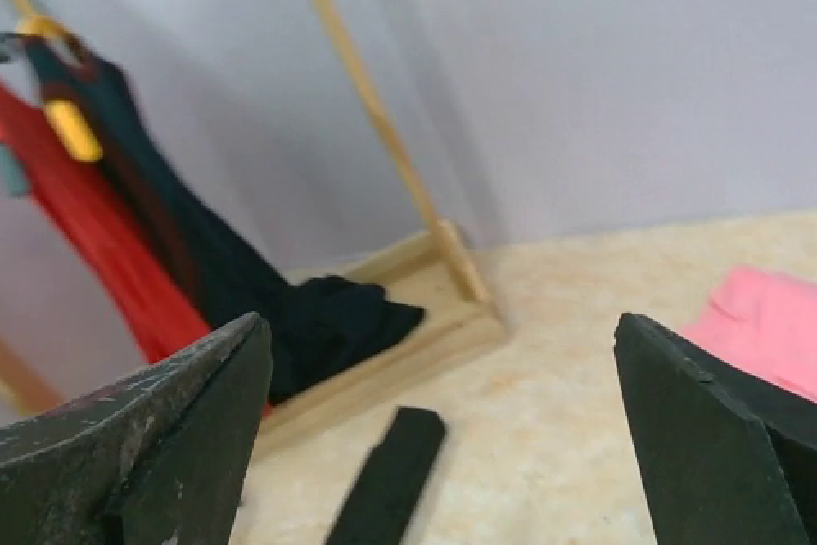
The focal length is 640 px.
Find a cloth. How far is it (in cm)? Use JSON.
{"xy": [72, 192], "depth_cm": 51.6}
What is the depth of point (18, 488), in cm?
6.2
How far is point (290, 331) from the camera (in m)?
0.728
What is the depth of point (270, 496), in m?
0.676
